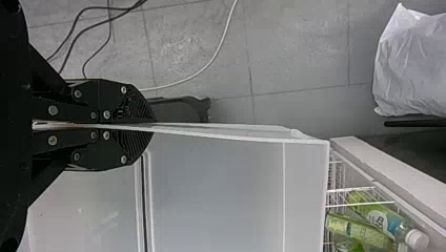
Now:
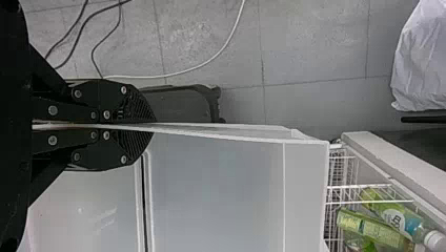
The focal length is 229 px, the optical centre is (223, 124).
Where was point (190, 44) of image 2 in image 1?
[180, 57]
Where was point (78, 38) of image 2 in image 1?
[69, 53]
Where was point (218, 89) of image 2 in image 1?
[208, 100]
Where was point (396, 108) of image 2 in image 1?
[378, 113]
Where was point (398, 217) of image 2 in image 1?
[381, 218]
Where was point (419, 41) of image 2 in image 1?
[395, 50]
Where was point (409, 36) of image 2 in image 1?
[386, 45]
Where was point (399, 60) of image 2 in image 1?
[378, 68]
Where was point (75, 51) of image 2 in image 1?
[66, 67]
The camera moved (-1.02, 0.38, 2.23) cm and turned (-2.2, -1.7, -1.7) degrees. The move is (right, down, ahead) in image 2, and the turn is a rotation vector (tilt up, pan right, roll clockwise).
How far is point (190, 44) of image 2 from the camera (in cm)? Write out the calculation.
Match in image 1: (180, 57)
Lens distortion: small
Without the rotation = (180, 57) rotated by (2.2, 1.7, 1.7) degrees = (189, 47)
Parallax in y = 47 − 44 = 3 px, too small to triangulate
Depth ≈ 93.5 cm
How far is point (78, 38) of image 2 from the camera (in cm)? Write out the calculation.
Match in image 1: (69, 53)
Lens distortion: small
Without the rotation = (69, 53) rotated by (2.2, 1.7, 1.7) degrees = (79, 40)
Parallax in y = 40 − 38 = 2 px, too small to triangulate
Depth ≈ 97.0 cm
